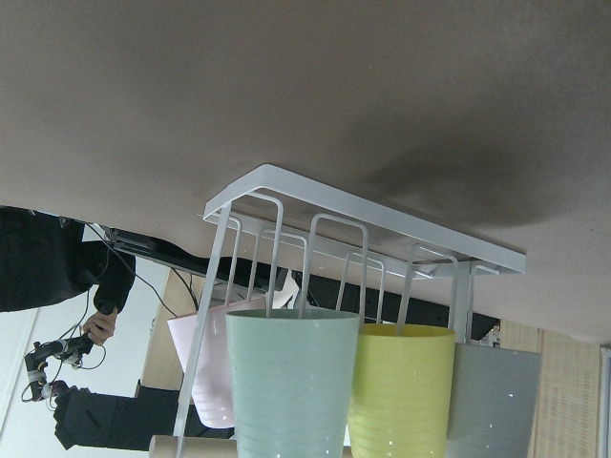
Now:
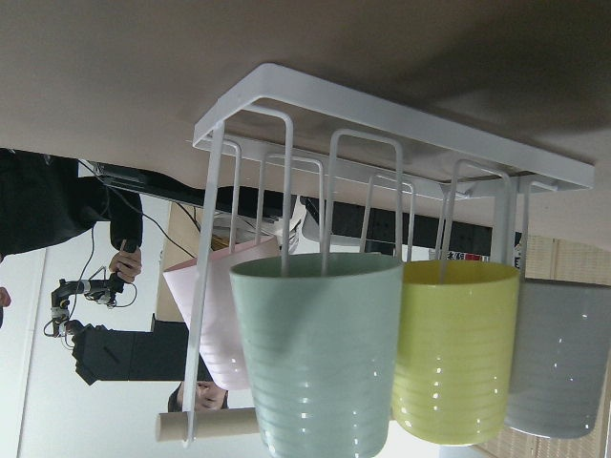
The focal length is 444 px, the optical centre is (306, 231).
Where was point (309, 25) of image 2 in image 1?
[297, 144]
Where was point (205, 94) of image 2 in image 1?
[219, 181]
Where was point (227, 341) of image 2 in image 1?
[217, 382]
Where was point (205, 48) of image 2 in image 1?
[224, 151]
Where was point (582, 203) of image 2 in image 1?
[534, 289]
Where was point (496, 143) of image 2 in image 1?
[442, 232]
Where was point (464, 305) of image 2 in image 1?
[407, 354]
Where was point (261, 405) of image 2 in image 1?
[241, 423]
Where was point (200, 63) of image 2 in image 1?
[219, 160]
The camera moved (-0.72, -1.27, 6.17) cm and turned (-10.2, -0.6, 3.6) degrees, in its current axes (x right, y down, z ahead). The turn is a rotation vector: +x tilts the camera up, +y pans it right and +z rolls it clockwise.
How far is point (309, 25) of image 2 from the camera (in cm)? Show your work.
Same point in image 1: (297, 144)
Lens distortion: small
Without the rotation = (297, 144) rotated by (10.2, 0.6, -3.6) degrees = (293, 59)
Shift in y = 59 - 25 = 34 px
Pixels from centre = 59 - 231 = -172 px
Depth = (focal length × move down - pixels from centre × move ahead) / shift = (444 × (-1.27) - (-172) × 6.17) / 34 = (-563.88 - (-1061.24)) / 34 = 497.36 / 34 = 14.6 cm
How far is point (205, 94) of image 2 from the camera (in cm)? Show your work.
Same point in image 1: (219, 181)
Lens distortion: small
Without the rotation = (219, 181) rotated by (10.2, 0.6, -3.6) degrees = (215, 104)
Shift in x = 215 - 205 = 10 px
Pixels from centre = 215 - 306 = -91 px
Depth = (focal length × move right - pixels from centre × move ahead) / shift = (444 × (-0.72) - (-91) × 6.17) / 10 = (-319.68 - (-561.47)) / 10 = 241.79 / 10 = 24.2 cm
